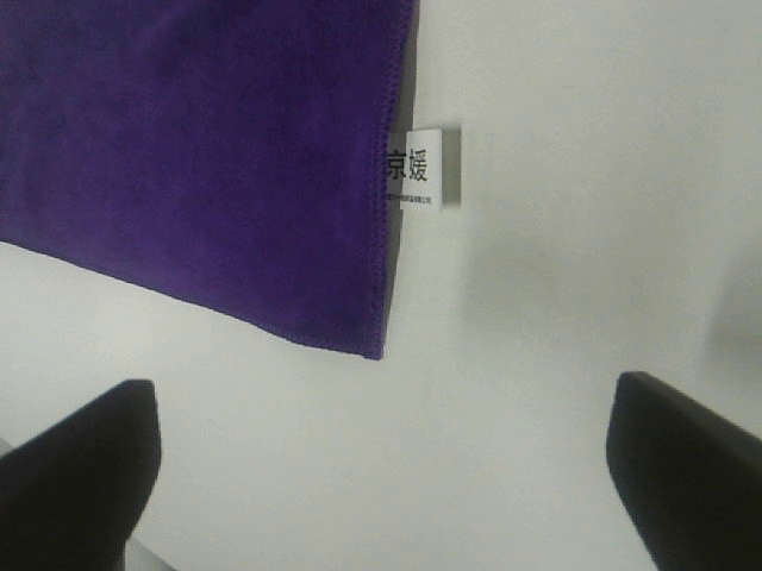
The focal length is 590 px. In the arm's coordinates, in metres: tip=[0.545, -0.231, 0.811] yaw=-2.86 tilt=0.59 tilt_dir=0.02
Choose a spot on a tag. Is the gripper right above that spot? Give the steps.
Tag: pixel (423, 167)
Spot straight below the gripper: (495, 334)
Offset right in the image ≈ -0.023 m
Offset up in the image ≈ 0.047 m
Image right, in the arm's axes = (cos(yaw), sin(yaw)) = (cos(-2.86), sin(-2.86)) = (-0.961, -0.278)
Image up, in the arm's axes = (-sin(yaw), cos(yaw)) = (0.278, -0.961)
Move = offset right × image right + offset up × image up = -0.023 × (-0.961, -0.278) + 0.047 × (0.278, -0.961) = (0.035, -0.039) m
Goal = tip + move = (0.545, -0.231) + (0.035, -0.039) = (0.580, -0.270) m
Distance to move = √(0.035² + (-0.039)²) = 0.052 m
Lined up (within 0.02 m)? 0.052 ≥ 0.02, so no
